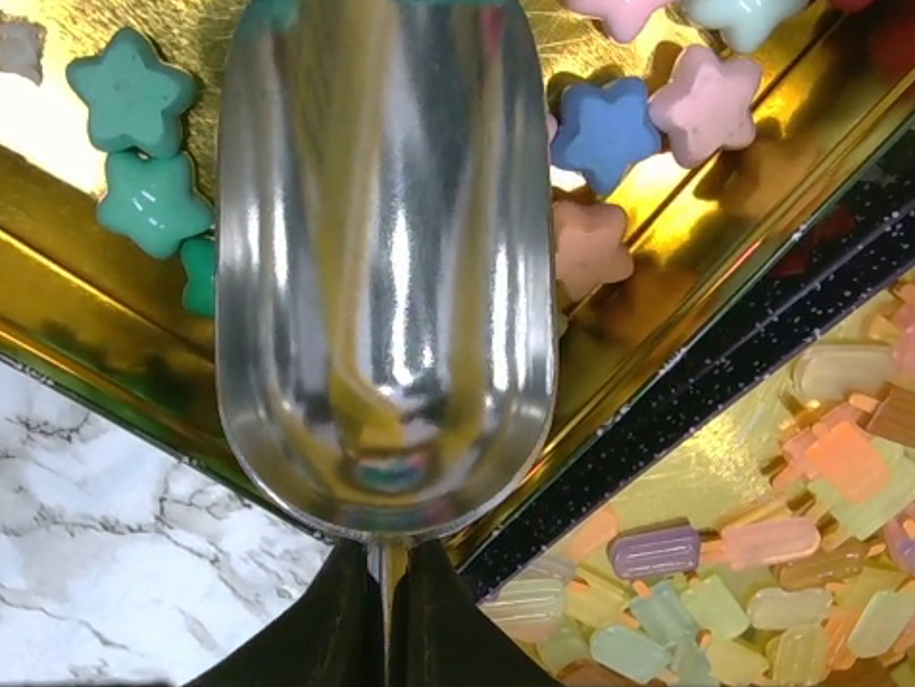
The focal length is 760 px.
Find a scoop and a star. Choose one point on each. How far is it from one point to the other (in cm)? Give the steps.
Scoop: at (385, 351), depth ≈ 13.1 cm
Star: at (137, 97), depth ≈ 14.5 cm
Difference across the image ≈ 7.1 cm
Depth difference = 14.5 − 13.1 = 1.4 cm
Straight-line distance = √(difference across the image² + depth difference²) = √(7.1² + 1.4²) = 7.2 cm
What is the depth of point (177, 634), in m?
0.242
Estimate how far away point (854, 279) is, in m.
0.144
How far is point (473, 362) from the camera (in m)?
0.130
